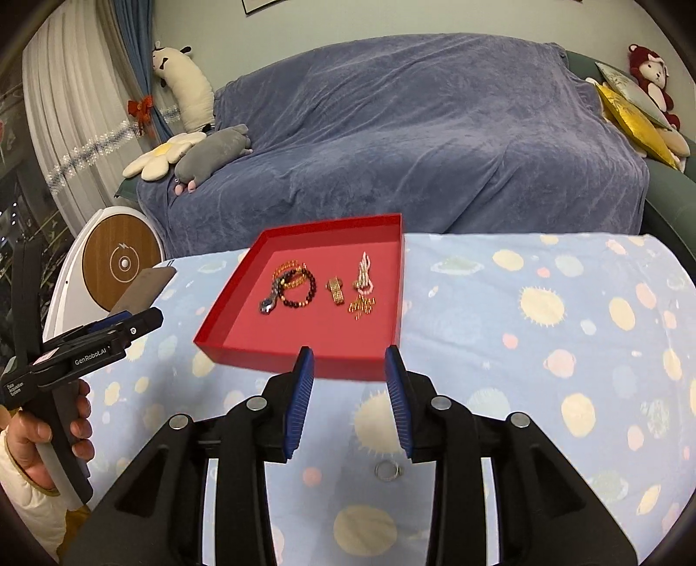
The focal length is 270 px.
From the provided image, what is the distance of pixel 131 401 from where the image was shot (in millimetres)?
284

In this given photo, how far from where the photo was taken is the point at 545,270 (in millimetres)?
302

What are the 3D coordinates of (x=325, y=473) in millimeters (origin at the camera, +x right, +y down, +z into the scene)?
(-21, 171, 196)

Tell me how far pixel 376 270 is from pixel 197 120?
1782 millimetres

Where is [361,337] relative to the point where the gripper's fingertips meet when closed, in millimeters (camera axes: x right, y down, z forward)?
(14, 26, 173)

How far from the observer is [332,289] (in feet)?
1.18

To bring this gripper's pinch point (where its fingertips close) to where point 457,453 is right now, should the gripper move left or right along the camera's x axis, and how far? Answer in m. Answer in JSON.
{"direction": "right", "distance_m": 0.027}

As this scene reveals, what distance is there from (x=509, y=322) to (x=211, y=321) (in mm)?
369

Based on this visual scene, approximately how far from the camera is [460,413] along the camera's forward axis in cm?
7.0

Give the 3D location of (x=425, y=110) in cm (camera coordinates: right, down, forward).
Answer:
(31.7, -71.0, 90.7)

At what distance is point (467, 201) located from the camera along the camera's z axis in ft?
2.39

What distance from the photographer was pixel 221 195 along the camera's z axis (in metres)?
0.94

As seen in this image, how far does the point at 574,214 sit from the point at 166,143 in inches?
75.06

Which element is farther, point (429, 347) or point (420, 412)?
point (429, 347)

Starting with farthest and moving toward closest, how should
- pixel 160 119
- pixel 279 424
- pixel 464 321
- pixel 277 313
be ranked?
pixel 160 119 > pixel 277 313 > pixel 464 321 > pixel 279 424

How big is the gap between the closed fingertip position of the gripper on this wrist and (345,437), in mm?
141

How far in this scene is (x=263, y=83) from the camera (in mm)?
1149

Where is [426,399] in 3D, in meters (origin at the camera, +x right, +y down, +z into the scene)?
(0.026, 0.039, 0.081)

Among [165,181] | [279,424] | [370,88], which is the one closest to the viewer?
[279,424]

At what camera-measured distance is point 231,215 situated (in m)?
0.96

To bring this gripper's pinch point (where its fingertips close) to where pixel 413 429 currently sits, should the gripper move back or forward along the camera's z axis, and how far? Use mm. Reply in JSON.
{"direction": "back", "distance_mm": 59}

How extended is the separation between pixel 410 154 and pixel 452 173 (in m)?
0.14

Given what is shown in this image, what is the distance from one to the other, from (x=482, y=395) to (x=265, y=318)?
11.34 inches

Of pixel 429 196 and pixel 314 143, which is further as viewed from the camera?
pixel 314 143

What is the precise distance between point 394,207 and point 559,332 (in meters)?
0.65

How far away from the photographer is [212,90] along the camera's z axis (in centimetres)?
130.8

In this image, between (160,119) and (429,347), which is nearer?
(429,347)
